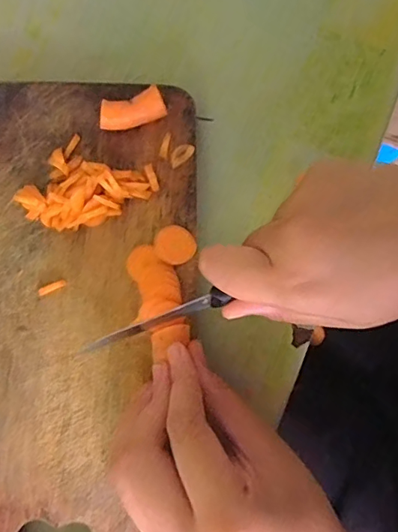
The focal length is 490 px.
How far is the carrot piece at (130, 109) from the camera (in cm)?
27.1
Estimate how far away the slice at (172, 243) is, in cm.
26.2
